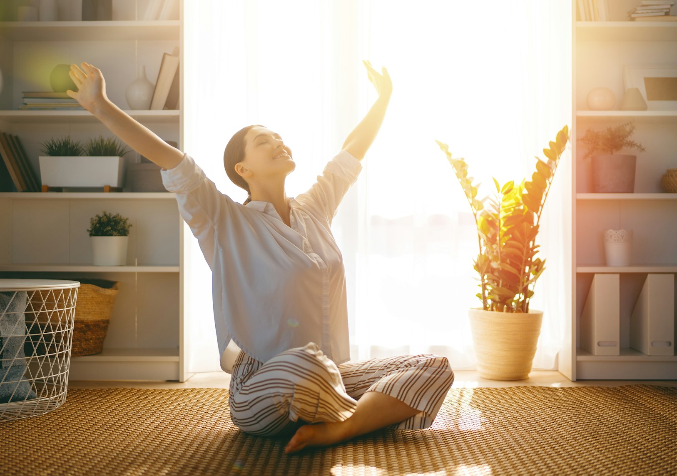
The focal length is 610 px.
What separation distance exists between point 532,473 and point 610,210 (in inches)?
72.3

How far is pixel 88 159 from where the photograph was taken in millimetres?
2678

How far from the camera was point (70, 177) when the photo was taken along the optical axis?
2680mm

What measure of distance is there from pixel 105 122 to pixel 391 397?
1057 millimetres

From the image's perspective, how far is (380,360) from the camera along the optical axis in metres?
1.93

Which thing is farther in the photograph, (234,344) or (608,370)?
(608,370)

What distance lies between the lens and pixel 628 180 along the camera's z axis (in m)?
2.72

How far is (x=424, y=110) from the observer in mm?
2876

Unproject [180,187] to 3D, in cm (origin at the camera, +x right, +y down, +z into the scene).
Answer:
(-43, -14, 165)

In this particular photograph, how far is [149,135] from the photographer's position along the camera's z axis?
1.58 metres

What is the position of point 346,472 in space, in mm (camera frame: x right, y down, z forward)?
(20, 572, 1498)

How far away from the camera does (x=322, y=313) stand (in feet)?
5.93

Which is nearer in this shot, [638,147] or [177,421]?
[177,421]

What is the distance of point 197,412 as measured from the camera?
212 centimetres

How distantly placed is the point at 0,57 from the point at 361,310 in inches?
79.4

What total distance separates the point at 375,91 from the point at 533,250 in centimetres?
102

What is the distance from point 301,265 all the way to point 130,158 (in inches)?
58.4

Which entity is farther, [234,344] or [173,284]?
[173,284]

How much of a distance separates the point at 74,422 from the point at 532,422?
147cm

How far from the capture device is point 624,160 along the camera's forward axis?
106 inches

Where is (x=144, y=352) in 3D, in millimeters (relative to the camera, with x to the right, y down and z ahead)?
(-875, 515, 2766)
